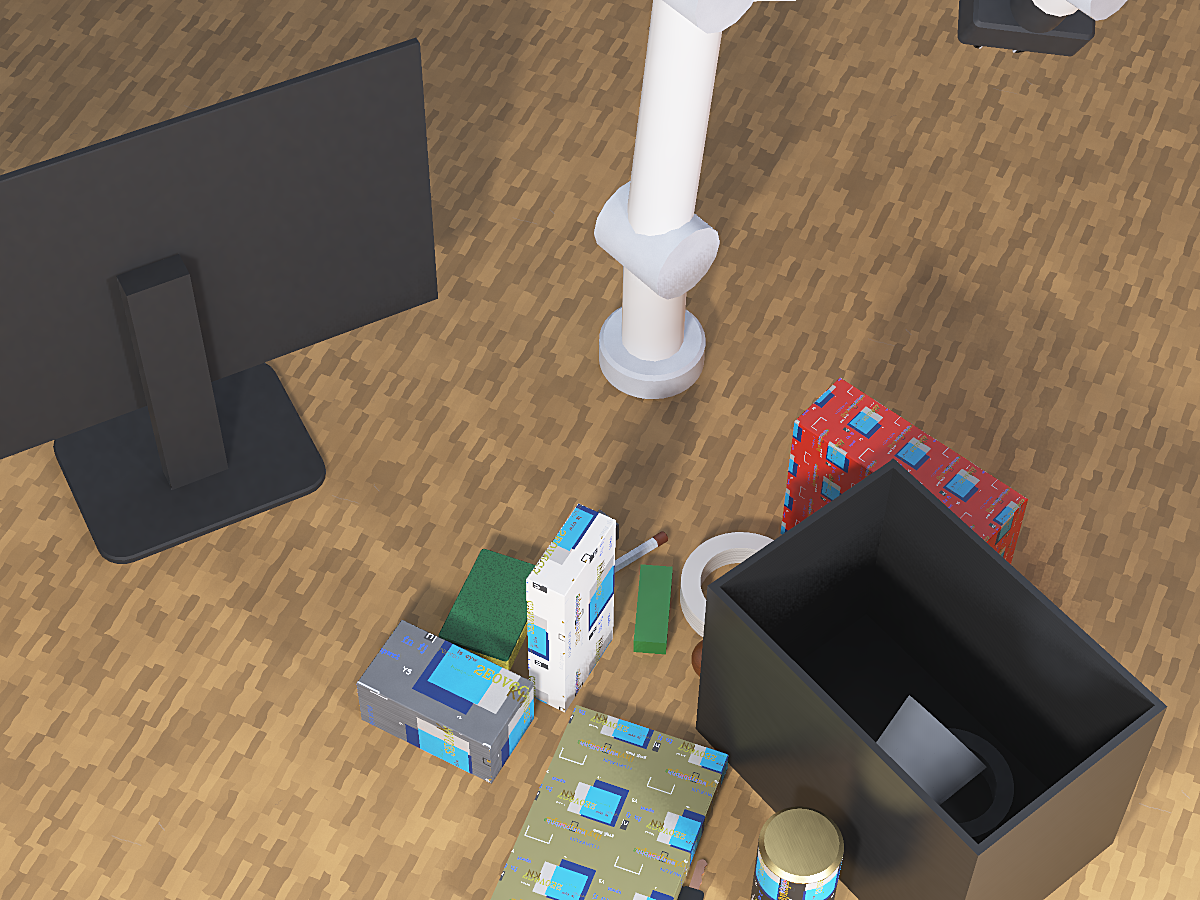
1. How far back from the lens is the surface at (289, 465)?
213 centimetres
2. How far is the sponge at (491, 609) located from the can at (798, 856)?
39 centimetres
3. Which lies at the greater depth: the surface at (702, 173) or the sponge at (491, 609)?
the surface at (702, 173)
4. Measure how far the surface at (702, 173) and the box at (571, 606) are from each other.
66 centimetres
5. Which is the more faraway one, the surface at (134, 430) or the can at (798, 856)?
the surface at (134, 430)
6. Checking: how far is the box at (571, 606) from my camera right now?
187 centimetres
7. Depth comparison between the surface at (1032, 209) and the surface at (636, 796): which is farther?
the surface at (1032, 209)
8. Does the camera see the surface at (340, 705) at a greater distance than the surface at (882, 253)?
no
